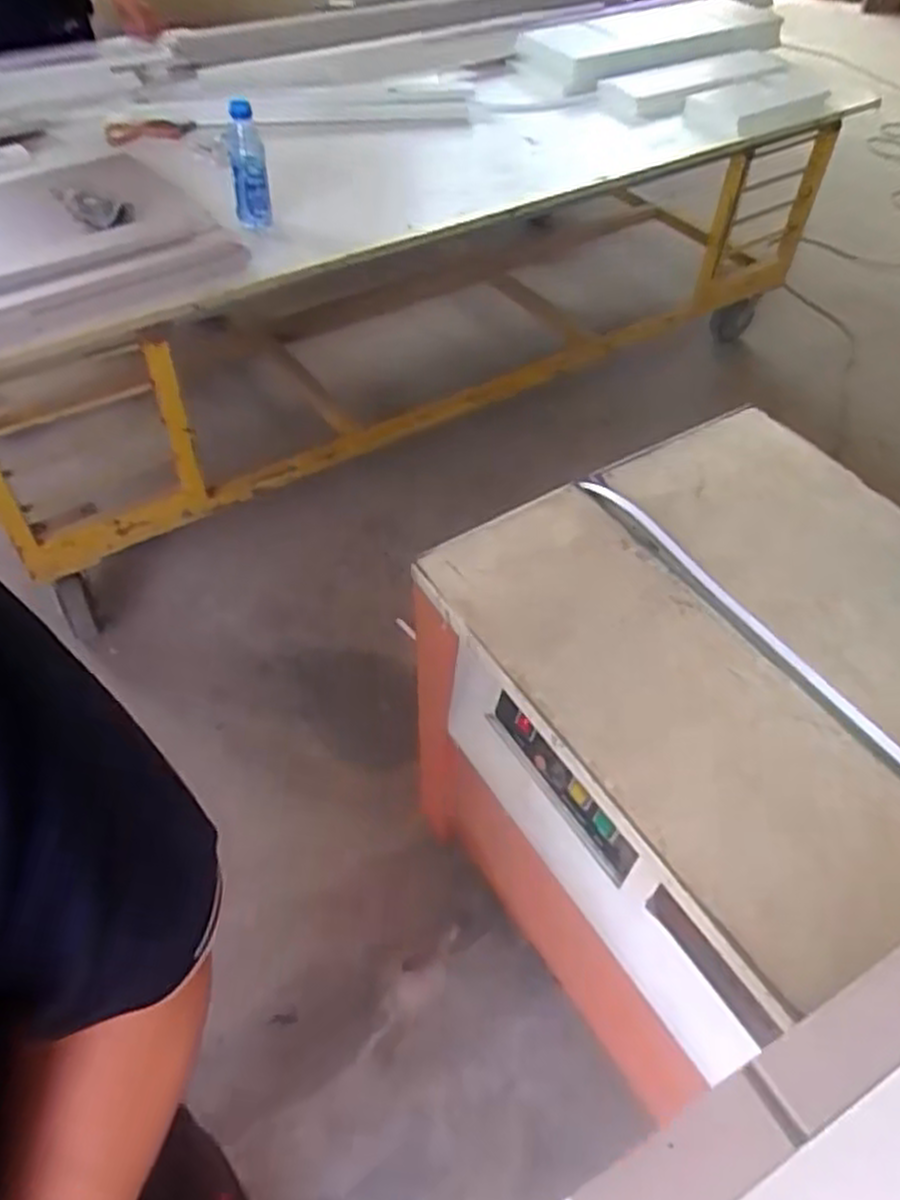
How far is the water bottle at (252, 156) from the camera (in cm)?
142.0
